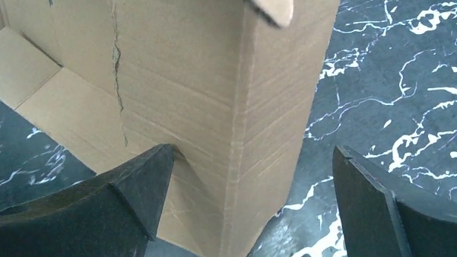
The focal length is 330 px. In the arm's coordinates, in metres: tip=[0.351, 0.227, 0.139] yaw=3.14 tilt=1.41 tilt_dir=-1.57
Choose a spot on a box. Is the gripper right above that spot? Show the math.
Box: at (138, 58)
Going straight down, the gripper lands at: (250, 151)
Error right in the image ~ -0.045 m
Error up in the image ~ 0.027 m
Image right, in the arm's axes = (cos(yaw), sin(yaw)) = (cos(3.14), sin(3.14)) = (-1.000, 0.002)
Image up, in the arm's axes = (-sin(yaw), cos(yaw)) = (-0.002, -1.000)
Move = error right * image right + error up * image up = -0.045 * (-1.000, 0.002) + 0.027 * (-0.002, -1.000) = (0.045, -0.027) m
New position = tip + move = (0.351, 0.227) + (0.045, -0.027) = (0.396, 0.200) m
Length of the move = sqrt(0.045**2 + (-0.027)**2) = 0.052 m
Lined up (within 0.02 m)? 0.052 >= 0.02, so no
